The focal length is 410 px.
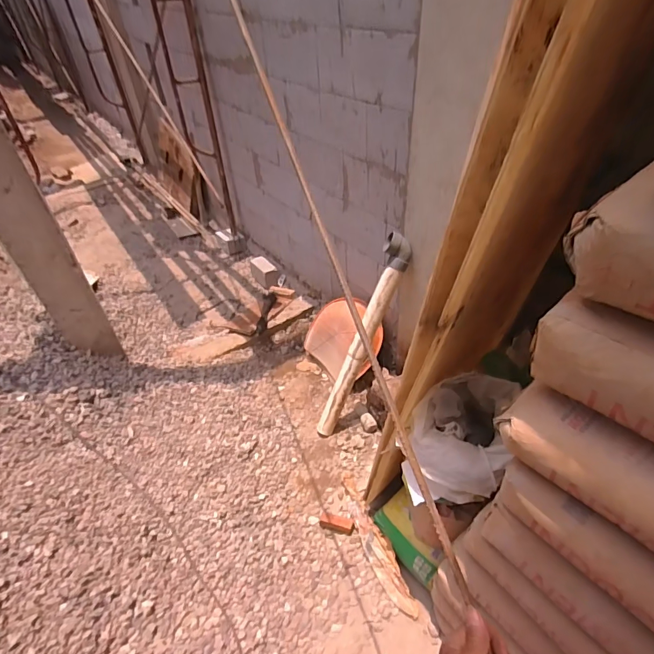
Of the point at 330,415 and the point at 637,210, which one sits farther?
the point at 330,415

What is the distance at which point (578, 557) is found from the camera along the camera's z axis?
561 mm

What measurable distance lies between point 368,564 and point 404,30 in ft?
5.602

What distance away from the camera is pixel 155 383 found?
1.892 meters

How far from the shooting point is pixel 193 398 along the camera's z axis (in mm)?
1915

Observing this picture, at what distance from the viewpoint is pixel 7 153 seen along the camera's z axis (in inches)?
56.92

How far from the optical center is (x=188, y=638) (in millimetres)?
1141

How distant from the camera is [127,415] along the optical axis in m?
1.686

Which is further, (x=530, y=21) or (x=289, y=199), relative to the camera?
(x=289, y=199)

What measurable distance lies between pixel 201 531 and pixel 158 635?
1.081 feet

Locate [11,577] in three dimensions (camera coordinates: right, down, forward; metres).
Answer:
(-0.861, 0.695, 1.070)

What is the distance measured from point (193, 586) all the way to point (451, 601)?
820mm

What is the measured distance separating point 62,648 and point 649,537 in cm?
136.0

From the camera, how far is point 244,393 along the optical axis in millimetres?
2091

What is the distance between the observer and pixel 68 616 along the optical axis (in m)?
1.053

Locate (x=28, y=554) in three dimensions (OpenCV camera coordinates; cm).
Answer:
(-85.3, 66.5, 113.1)

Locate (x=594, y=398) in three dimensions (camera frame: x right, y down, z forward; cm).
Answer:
(33.4, 9.4, 49.2)

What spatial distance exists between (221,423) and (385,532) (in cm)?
85.1

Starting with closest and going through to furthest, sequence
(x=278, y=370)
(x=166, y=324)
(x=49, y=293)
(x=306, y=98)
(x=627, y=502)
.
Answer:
(x=627, y=502)
(x=49, y=293)
(x=306, y=98)
(x=278, y=370)
(x=166, y=324)

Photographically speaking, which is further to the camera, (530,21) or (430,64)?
(430,64)

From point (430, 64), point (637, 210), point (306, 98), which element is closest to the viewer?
point (637, 210)

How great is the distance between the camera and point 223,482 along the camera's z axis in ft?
5.089

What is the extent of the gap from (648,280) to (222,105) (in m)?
2.671
